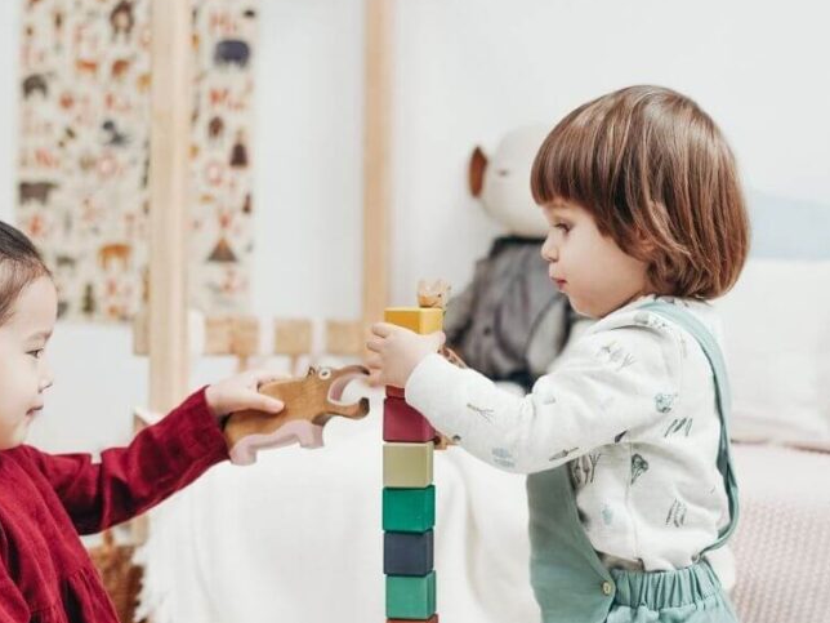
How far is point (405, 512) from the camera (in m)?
1.498
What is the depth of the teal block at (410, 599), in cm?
149.8
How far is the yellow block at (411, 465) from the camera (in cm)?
149.6
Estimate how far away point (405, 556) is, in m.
1.497
